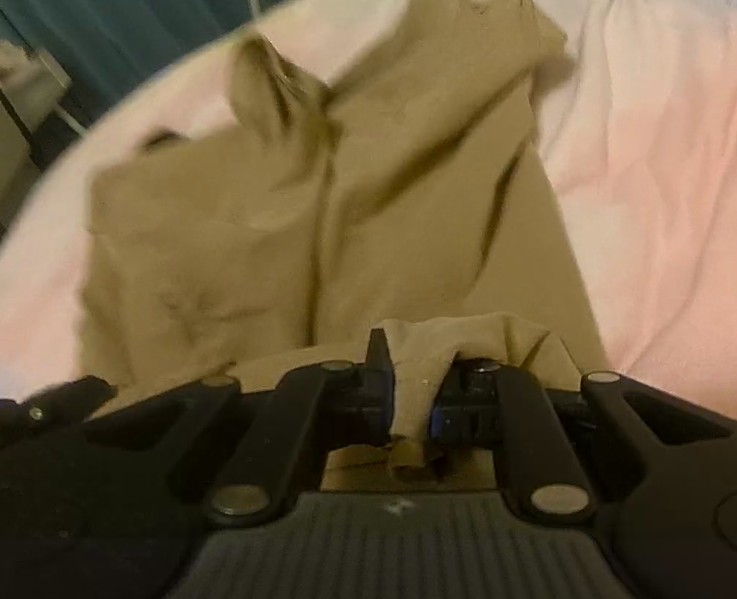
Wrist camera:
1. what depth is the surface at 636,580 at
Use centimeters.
Approximately 4.8 cm.
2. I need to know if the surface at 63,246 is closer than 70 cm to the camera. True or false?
True.
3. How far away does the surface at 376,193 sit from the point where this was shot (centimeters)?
Approximately 21.4 cm.
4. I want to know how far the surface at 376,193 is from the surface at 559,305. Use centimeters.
Approximately 8.8 cm.
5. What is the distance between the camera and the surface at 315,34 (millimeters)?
Approximately 396 mm.
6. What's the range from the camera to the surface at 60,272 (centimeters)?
Approximately 38.8 cm.
